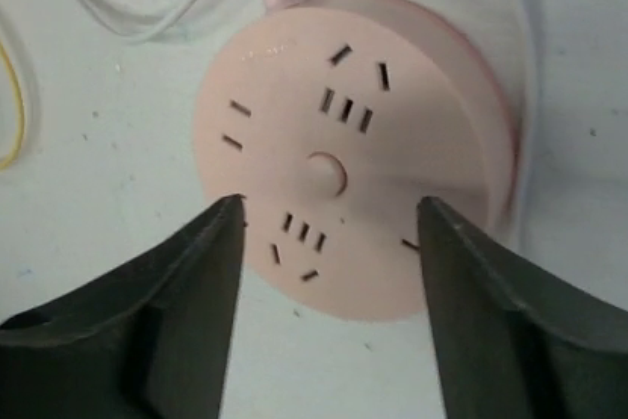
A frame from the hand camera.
(1) For this image, determine the depth of the round socket located at column 347, row 153. Use centimeters.
Solution: 17.2 centimeters
(2) Measure the sideways offset of the round socket located at column 347, row 153 from the jaws. Use centimeters.
Solution: right 0.5 centimeters
